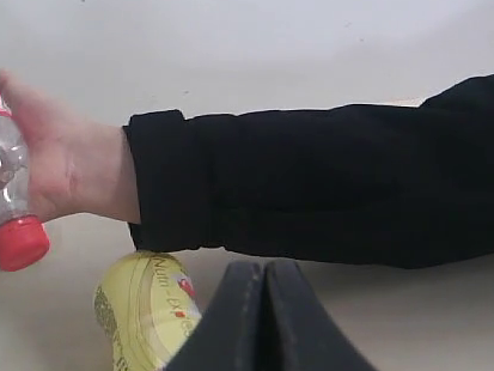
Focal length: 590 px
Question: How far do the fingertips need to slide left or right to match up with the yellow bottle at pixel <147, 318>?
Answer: left by 6.0 centimeters

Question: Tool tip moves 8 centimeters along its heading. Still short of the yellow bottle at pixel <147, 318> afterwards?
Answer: yes

